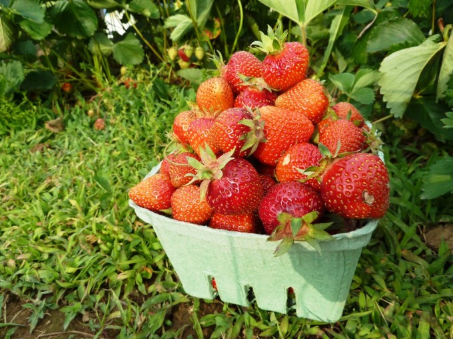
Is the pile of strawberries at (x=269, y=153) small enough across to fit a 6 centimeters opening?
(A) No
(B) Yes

(A) No

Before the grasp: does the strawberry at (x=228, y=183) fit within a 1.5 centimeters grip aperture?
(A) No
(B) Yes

(A) No

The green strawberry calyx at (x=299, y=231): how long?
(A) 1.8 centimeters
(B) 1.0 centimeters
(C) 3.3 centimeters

(C) 3.3 centimeters

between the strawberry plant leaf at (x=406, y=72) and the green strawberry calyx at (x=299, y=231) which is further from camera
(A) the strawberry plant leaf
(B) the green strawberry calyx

(A) the strawberry plant leaf

